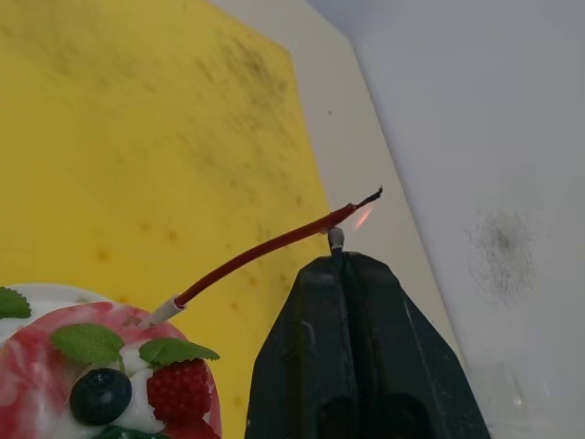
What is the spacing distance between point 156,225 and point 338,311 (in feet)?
0.645

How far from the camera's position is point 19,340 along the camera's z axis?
0.114m

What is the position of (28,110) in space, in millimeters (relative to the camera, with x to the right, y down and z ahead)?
(-138, -57, 217)

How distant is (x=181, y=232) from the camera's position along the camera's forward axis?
0.259 metres

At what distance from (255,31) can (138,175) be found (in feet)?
0.919

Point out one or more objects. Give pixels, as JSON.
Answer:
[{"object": "small flame", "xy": [363, 218]}, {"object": "thin reddish candle", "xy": [252, 255]}]

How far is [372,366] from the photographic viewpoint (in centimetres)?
6.3

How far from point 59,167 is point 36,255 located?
2.07 inches

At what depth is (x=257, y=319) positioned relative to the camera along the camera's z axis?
0.276 m

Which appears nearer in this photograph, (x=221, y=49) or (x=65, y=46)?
(x=65, y=46)

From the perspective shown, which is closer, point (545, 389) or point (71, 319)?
point (71, 319)

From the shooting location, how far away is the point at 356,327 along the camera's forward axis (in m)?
0.072

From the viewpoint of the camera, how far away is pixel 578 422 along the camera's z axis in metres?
0.466

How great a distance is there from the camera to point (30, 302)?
158 millimetres

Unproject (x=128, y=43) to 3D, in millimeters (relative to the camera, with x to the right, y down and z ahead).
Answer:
(-118, -126, 298)

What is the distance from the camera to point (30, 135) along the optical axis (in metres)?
0.212

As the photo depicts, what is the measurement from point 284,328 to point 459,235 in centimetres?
58.0

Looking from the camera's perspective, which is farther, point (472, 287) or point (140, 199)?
point (472, 287)
